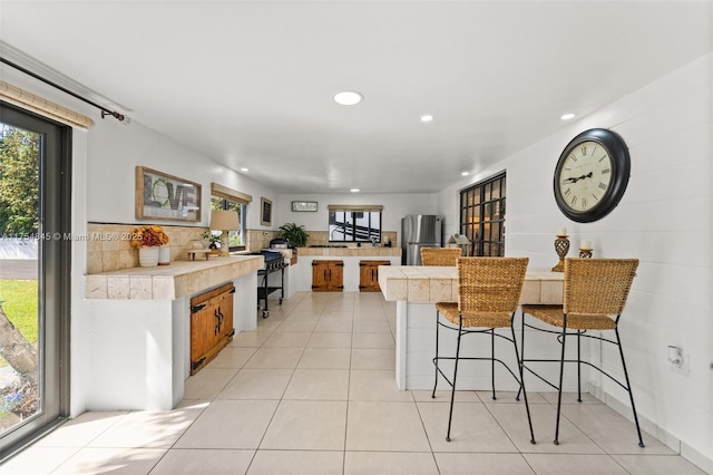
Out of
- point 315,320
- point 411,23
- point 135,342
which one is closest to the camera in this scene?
point 411,23

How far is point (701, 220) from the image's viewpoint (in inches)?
64.6

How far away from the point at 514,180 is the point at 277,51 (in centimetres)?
302

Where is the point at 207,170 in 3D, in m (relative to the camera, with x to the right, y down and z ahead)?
(-1.82, -0.82, 3.74)

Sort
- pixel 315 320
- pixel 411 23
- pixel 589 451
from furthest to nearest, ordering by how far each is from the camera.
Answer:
pixel 315 320
pixel 589 451
pixel 411 23

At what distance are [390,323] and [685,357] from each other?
9.46ft

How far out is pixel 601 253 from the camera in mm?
2295

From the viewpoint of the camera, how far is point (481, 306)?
1.85 metres

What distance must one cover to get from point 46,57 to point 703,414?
13.1 feet

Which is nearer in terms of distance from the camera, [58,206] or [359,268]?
[58,206]

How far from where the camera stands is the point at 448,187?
237 inches

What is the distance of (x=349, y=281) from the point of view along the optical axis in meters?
6.44

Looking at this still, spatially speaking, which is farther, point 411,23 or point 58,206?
point 58,206

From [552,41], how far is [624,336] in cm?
196

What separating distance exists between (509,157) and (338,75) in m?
2.70

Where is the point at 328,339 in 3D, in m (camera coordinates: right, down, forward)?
(-0.33, 1.18, 3.54)

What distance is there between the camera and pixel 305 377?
262 centimetres

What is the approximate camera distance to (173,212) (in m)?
3.06

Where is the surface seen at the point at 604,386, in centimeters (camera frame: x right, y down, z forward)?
(184, 111, 227)

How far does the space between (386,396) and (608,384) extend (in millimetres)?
1623

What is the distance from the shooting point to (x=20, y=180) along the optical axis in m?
1.80

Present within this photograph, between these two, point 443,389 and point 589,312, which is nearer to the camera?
point 589,312

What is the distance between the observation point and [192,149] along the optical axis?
134 inches
